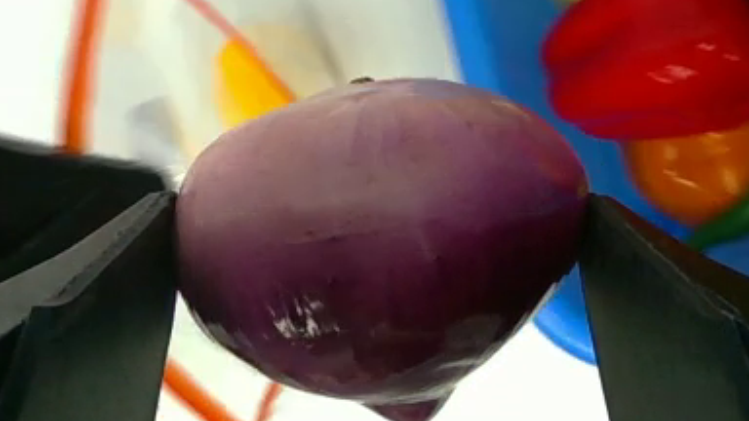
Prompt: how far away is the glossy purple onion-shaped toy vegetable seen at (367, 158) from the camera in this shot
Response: 11.5 cm

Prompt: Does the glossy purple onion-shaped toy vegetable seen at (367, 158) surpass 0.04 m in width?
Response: yes

